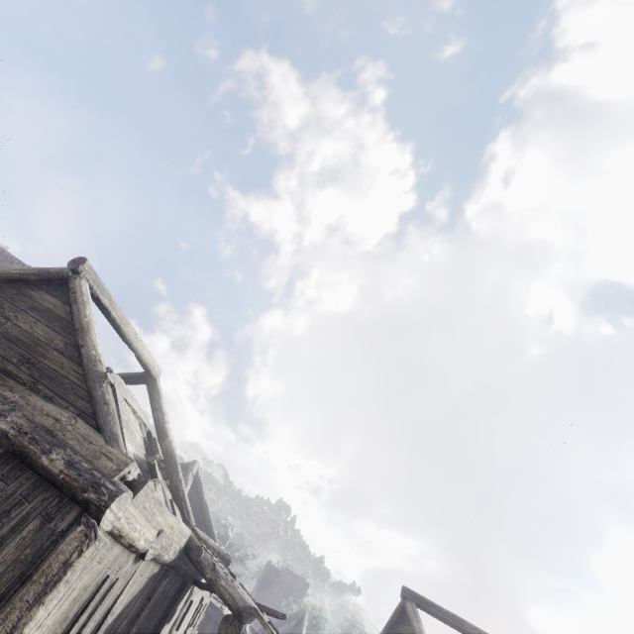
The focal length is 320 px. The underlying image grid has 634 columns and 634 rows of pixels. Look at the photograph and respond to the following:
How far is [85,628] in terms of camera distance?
5.32 m

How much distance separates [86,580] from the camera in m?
4.92

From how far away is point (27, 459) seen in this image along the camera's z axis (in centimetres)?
490

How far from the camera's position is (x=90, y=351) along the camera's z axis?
6.39 m

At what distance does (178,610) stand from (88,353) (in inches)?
400

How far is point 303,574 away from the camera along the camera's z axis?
4984 cm

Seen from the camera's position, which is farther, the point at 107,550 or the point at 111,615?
the point at 111,615

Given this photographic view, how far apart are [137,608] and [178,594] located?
2753 millimetres

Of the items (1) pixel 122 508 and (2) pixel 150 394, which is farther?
(2) pixel 150 394

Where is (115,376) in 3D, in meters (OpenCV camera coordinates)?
(-4.12, 1.23, 6.48)

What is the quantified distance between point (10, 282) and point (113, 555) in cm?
646

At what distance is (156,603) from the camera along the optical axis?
8.16m

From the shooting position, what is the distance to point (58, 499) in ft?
15.3

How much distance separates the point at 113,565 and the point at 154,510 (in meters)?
0.92

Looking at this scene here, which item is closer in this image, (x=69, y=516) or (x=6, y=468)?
(x=69, y=516)

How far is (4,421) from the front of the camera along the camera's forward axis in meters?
5.18

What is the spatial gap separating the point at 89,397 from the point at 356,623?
7778 cm

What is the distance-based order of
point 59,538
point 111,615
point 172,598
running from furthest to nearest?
point 172,598, point 111,615, point 59,538

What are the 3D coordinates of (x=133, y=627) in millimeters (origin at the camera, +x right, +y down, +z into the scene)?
(-4189, 7080, 7227)

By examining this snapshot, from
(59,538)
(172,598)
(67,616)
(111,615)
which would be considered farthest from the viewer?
(172,598)

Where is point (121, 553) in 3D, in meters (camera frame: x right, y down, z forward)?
(-3.45, 4.16, 5.58)

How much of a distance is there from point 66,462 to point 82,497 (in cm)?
66

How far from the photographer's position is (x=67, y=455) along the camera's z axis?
5.04 metres
